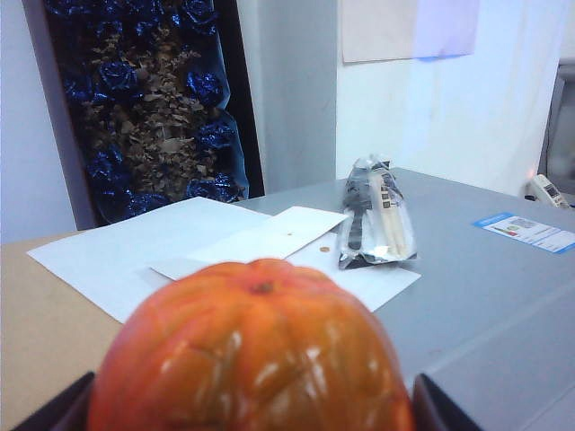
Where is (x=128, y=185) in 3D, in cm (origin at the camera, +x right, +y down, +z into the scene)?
(-18.8, -3.5, 45.9)

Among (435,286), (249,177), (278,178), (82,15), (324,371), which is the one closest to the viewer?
(324,371)

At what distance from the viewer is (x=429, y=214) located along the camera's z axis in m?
0.34

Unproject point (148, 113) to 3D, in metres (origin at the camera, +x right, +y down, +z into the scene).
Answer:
(-0.173, -0.121, 0.481)

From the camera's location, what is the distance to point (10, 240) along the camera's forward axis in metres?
0.53

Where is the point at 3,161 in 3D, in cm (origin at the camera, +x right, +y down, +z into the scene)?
(-35.5, -6.7, 49.7)

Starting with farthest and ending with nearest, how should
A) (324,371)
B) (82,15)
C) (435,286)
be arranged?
1. (82,15)
2. (435,286)
3. (324,371)

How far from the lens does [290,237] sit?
284 millimetres

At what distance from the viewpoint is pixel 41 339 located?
0.615 ft

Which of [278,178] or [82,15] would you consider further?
[278,178]

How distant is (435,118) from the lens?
0.67 meters

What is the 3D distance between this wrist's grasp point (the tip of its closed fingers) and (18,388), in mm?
123

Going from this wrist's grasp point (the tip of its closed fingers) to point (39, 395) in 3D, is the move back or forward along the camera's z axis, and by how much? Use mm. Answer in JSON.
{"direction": "forward", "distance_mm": 62}

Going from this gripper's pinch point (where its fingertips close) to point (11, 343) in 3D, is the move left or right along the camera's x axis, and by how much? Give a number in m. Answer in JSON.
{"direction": "left", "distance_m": 0.120}

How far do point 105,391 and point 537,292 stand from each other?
22.1 centimetres

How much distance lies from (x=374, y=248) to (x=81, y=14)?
0.41 m

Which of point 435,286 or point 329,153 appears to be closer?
point 435,286

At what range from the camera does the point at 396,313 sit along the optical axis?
20.6 centimetres

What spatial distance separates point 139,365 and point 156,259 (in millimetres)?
195

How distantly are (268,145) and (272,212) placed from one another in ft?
1.27

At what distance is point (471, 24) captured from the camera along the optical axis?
2.131ft

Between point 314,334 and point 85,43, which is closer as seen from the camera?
point 314,334

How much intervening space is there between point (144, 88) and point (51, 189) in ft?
0.62

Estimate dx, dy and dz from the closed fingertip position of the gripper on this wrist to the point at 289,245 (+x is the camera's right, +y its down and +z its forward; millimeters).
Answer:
(5, -18, 178)

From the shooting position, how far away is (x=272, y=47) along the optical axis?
24.79 inches

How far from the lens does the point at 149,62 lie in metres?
0.49
